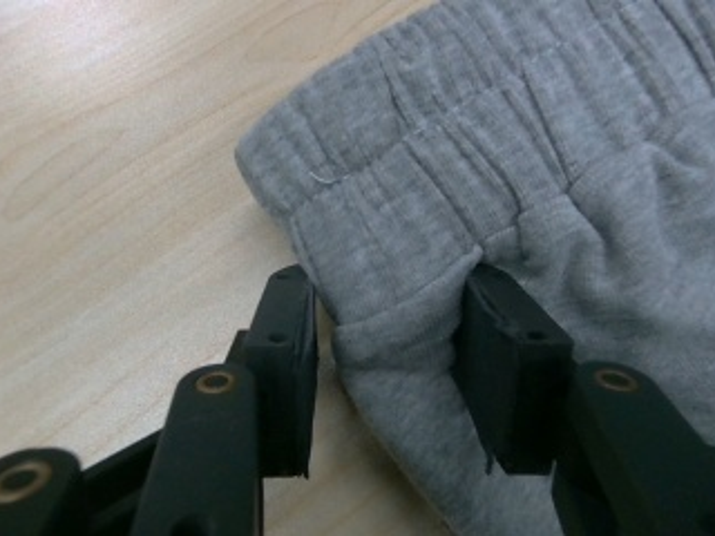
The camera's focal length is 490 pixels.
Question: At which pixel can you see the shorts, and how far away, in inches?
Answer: <597, 146>, 4.0 inches

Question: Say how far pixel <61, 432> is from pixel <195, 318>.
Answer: 1.6 inches.

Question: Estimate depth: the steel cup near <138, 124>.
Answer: Not in the image.

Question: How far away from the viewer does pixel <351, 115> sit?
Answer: 3.9 inches.

